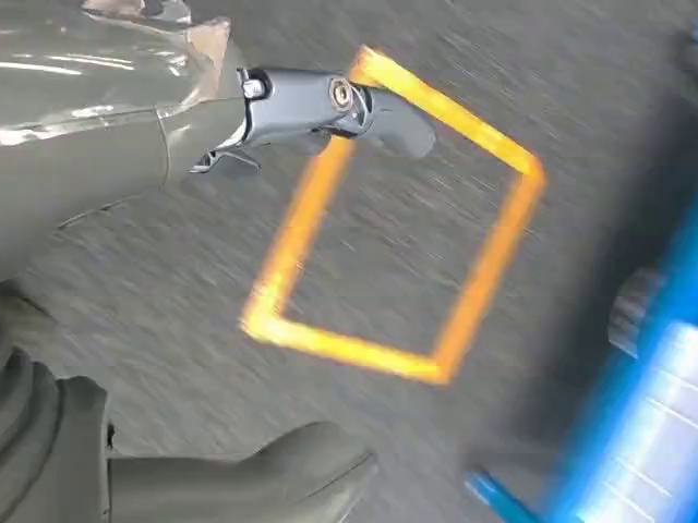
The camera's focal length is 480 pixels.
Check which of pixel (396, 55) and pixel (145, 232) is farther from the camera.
Pixel (396, 55)
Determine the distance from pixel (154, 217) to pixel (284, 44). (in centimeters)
Approx. 29.5 cm
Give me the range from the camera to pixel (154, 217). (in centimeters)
Approx. 60.6 cm
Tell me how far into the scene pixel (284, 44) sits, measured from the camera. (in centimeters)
Approx. 64.6 cm
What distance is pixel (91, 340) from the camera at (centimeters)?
Approx. 60.8 cm
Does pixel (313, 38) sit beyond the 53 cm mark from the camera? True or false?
True
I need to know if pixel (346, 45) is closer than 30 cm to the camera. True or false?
False
